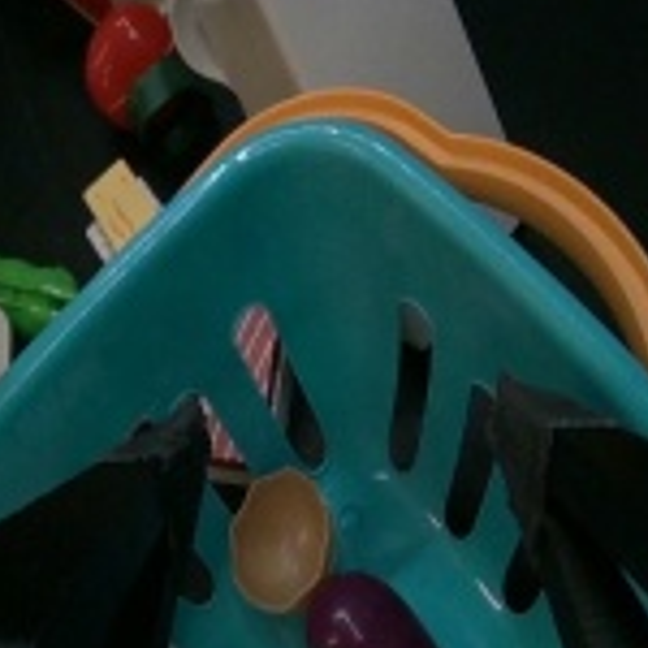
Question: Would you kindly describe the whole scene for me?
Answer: A gripper with two dark fingers is reaching into a teal plastic basket with slotted sides and an orange handle. Inside the basket are a tan, hollow, shell-like piece and a shiny purple rounded object. Around it on a dark surface are several colourful items, including red, green and yellow ones, along with a pale box-like object.

Question: Checking: how far is the surface at (395, 498) from my camera right now? Tell me briefly.
Answer: From the lens, the surface at (395, 498) is about 28.9cm away.

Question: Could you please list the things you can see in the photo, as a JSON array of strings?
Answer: ["teal basket with slots", "orange handle", "tan cupped shell-like object", "shiny purple rounded object", "red shiny object", "dark green object", "bright green object", "yellow block-like object", "pale box-like object", "red and white striped object", "black gripper fingers"]

Question: Find the distance between the surface at (49, 179) and the camera. Use a full sentence.
Answer: By my estimate, the surface at (49, 179) is 38.5cm from the camera.

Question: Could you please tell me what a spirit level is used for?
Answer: Checking whether a surface is level or plumb.

Question: distance from camera to the pale tan cupped egg shell at (282, 537)? Use a full sentence.
Answer: Measured from the camera, the pale tan cupped egg shell at (282, 537) is 27.1cm away.

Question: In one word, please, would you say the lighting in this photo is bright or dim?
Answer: Dim

Question: What distance separates the teal basket at (494, 265) from the camera? Use a full sentence.
Answer: The distance between the lens and the teal basket at (494, 265) is 18.8cm.

